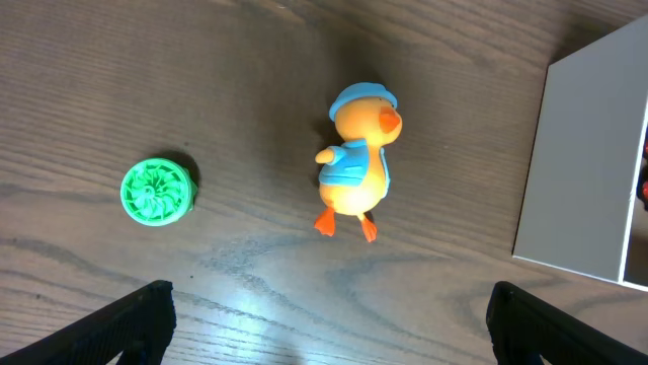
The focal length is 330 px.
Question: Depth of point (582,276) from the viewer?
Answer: 307 mm

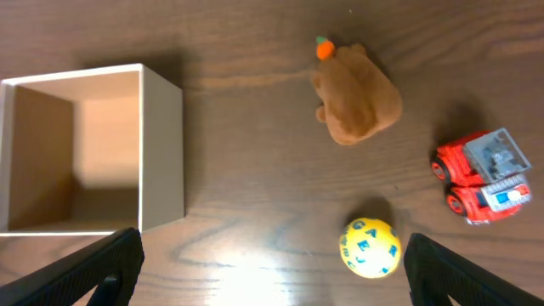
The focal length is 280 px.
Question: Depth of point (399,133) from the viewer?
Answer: 353 mm

